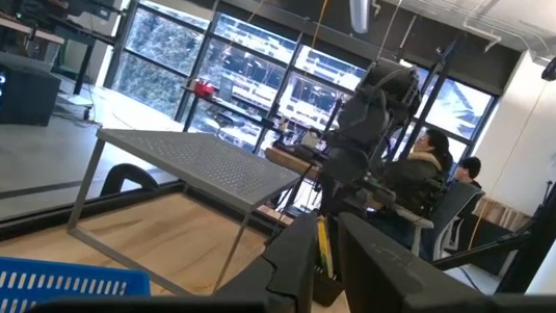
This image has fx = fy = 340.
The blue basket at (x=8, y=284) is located 0.335 m from the end effector's fingertips.
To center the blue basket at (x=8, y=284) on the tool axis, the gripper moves 0.267 m left and 0.142 m down.
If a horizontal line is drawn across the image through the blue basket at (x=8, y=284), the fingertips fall above it.
